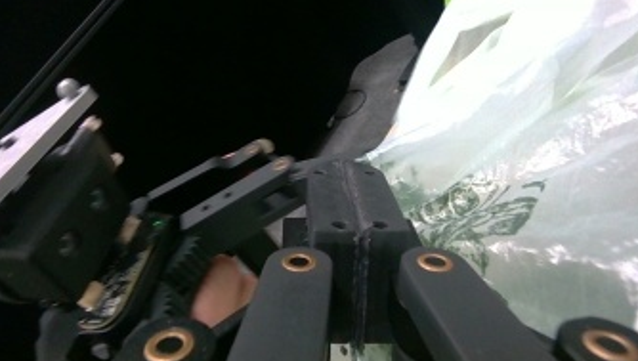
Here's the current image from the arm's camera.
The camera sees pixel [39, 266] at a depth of 12cm.
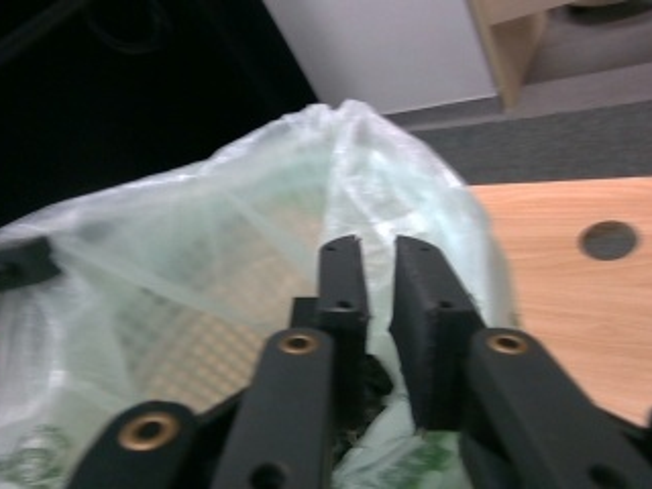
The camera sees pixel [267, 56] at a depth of 151cm.
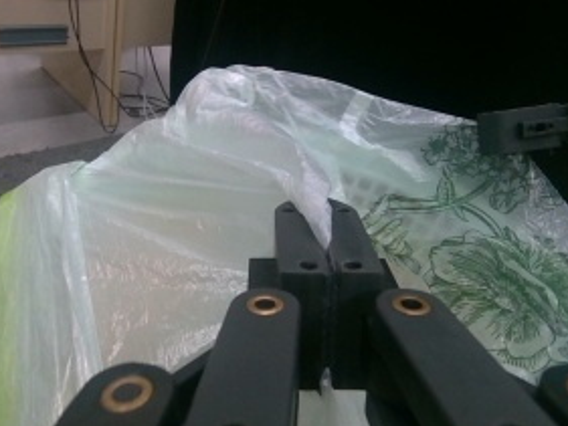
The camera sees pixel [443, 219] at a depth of 22cm.
